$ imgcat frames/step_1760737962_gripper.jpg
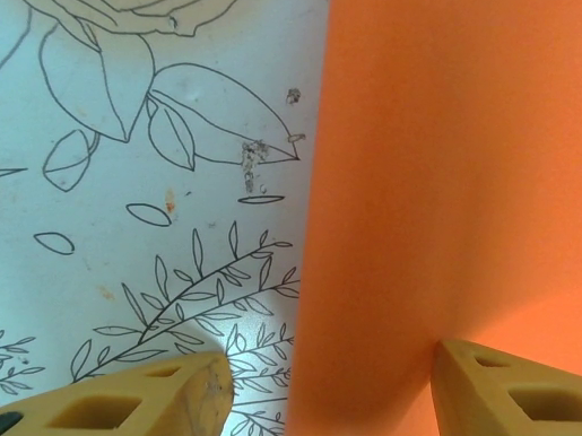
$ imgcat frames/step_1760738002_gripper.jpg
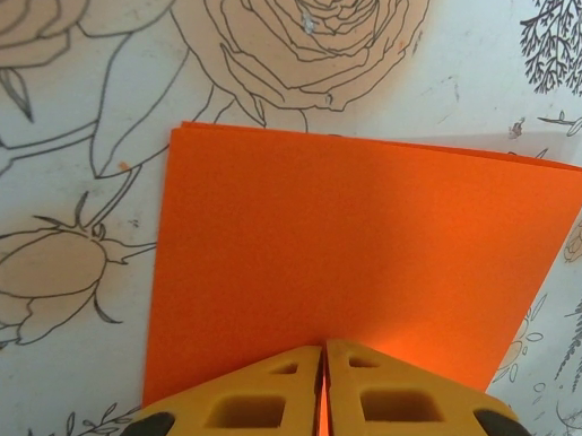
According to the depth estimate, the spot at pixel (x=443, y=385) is 7.1 cm from the camera.
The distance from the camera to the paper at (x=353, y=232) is 7.9 cm.
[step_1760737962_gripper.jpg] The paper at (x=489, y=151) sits 7.8 cm from the camera.
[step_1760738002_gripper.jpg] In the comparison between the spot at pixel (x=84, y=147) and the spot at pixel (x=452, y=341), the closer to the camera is the spot at pixel (x=84, y=147).
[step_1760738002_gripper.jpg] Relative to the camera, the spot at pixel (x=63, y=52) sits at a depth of 5.0 cm.
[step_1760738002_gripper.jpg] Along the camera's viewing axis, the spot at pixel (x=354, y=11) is 6.3 cm out.
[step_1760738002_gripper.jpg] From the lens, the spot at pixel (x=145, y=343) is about 7.2 cm away.
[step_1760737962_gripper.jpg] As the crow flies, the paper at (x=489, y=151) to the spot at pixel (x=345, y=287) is 3.7 cm.
